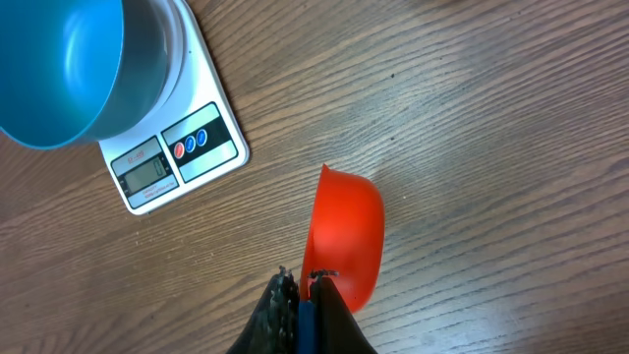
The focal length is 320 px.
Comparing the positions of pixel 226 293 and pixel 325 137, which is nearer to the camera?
pixel 325 137

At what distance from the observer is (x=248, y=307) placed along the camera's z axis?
31.2 cm

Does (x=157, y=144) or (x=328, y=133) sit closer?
(x=328, y=133)

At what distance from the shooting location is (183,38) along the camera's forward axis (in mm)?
291

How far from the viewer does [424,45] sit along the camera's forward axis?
25.4cm

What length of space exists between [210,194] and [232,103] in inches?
3.63

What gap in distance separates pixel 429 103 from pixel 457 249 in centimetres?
11.8

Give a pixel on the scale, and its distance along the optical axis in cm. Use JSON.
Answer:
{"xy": [177, 147], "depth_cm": 30.7}

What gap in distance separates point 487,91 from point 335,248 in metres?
0.20

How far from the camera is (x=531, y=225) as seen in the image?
0.774 ft

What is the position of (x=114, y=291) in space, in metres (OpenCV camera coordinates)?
(-0.228, 0.134, 0.366)

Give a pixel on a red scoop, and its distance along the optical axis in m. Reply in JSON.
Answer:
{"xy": [346, 241], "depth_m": 0.122}

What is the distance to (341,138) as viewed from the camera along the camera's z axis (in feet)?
0.91

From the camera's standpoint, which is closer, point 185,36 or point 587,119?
point 587,119

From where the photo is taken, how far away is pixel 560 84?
22.7 centimetres

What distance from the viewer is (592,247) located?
0.738 ft

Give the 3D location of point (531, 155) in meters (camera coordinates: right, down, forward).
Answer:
(0.162, -0.015, 0.234)

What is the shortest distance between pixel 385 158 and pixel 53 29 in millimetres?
332

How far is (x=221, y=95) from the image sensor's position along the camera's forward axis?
290mm
